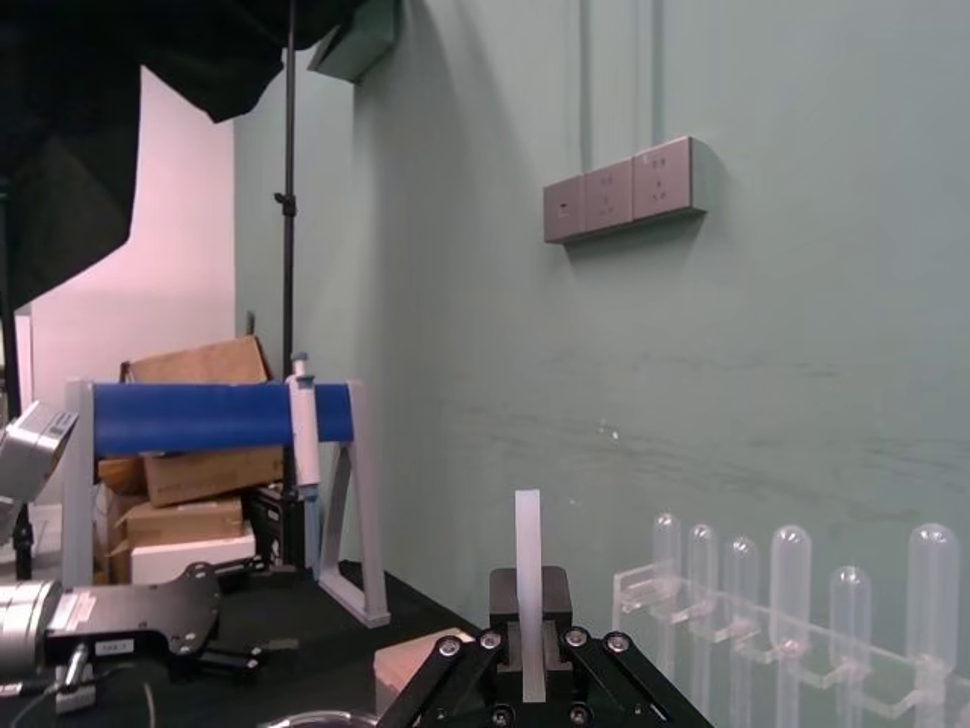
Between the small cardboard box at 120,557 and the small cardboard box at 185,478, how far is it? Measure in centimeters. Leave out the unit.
31.5
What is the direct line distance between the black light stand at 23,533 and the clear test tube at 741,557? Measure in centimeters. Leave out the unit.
114.2
